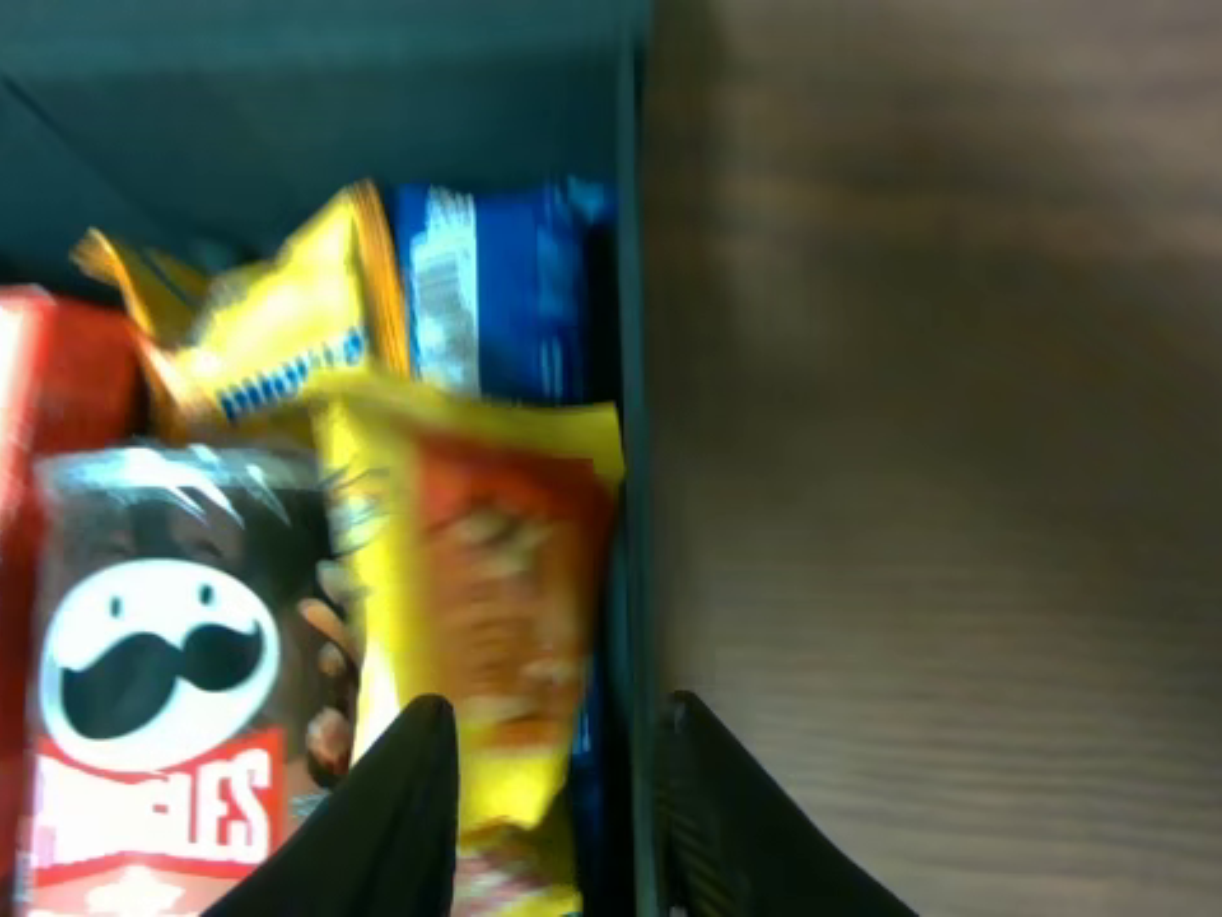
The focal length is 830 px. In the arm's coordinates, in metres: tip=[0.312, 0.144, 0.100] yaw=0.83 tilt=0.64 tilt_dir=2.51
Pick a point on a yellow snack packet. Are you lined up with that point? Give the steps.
Yellow snack packet: pixel (477, 561)
Going straight down, the gripper lands at: (566, 718)
Offset right in the image: about -0.014 m
Offset up in the image: about 0.025 m
Image right, in the arm's axes = (cos(yaw), sin(yaw)) = (cos(0.83), sin(0.83)) = (0.675, 0.738)
Image up, in the arm's axes = (-sin(yaw), cos(yaw)) = (-0.738, 0.675)
Move = offset right * image right + offset up * image up = -0.014 * (0.675, 0.738) + 0.025 * (-0.738, 0.675) = (-0.028, 0.007) m
New position = tip + move = (0.312, 0.144) + (-0.028, 0.007) = (0.284, 0.151) m
Distance to move = sqrt((-0.028)^2 + 0.007^2) = 0.029 m
Lined up (within 0.02 m)? 0.029 >= 0.02, so no
